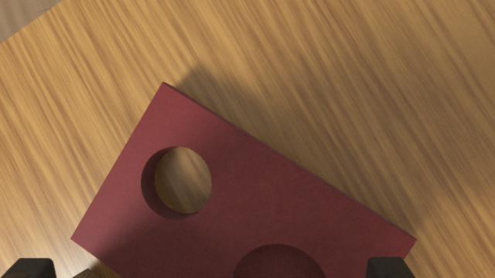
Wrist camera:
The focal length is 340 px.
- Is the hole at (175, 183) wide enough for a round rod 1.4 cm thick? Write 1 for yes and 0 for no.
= 1
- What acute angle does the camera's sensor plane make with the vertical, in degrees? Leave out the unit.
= 82
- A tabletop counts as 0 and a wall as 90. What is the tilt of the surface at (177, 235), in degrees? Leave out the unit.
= 0
